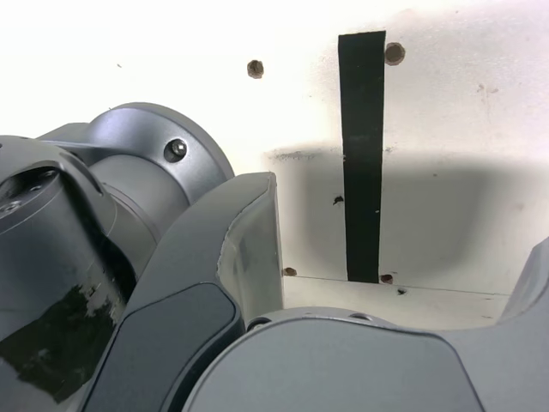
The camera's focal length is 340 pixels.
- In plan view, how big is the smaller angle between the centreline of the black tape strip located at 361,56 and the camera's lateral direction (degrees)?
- 82 degrees
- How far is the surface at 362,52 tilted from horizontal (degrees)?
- 1 degree
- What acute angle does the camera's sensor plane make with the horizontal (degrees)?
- 37 degrees
